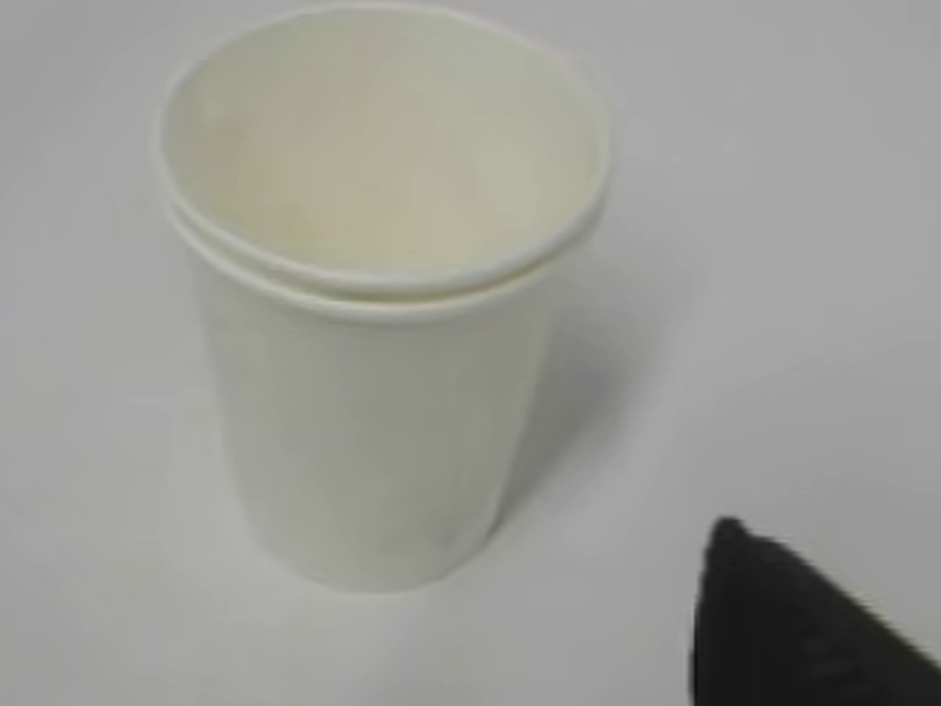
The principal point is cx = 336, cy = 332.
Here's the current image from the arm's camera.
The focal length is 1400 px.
Q1. Using the camera axes x right, y down, z forward, what are the x, y, z coordinates of the cup in centimetres?
A1. (0.9, -3.1, 26.6)

